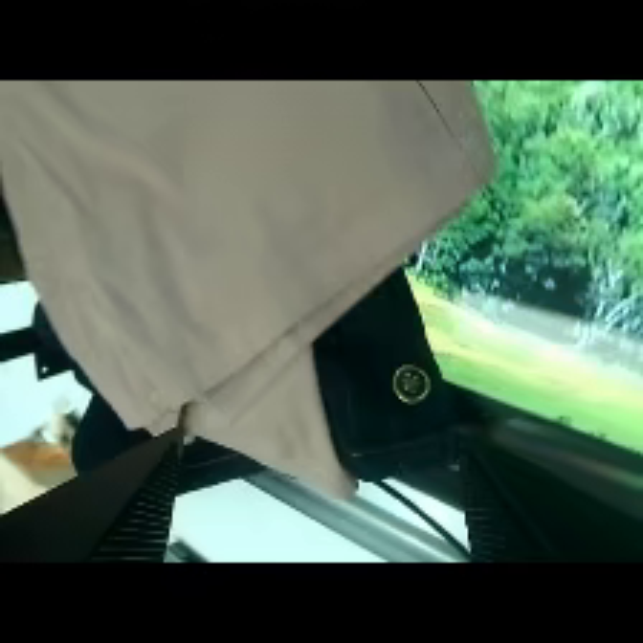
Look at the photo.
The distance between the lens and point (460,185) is 276 millimeters.
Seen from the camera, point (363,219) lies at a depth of 283 millimeters.
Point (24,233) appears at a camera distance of 386 millimeters.
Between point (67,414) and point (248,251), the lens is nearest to point (248,251).
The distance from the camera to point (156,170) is 330 millimeters.
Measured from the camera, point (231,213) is 312 millimeters away.
